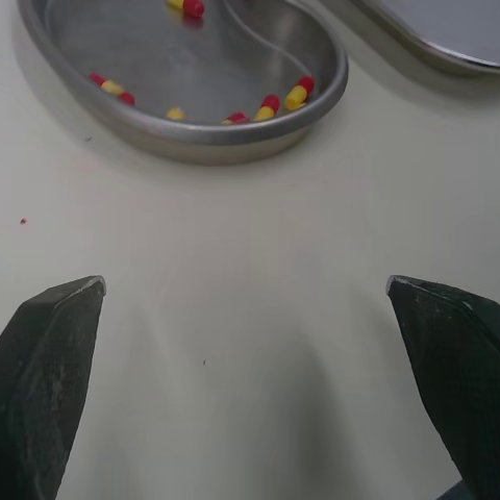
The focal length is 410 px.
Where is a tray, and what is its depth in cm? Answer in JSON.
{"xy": [213, 67], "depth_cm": 18.9}
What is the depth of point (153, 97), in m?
0.176
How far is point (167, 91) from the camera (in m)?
0.179
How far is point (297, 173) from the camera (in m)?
0.167
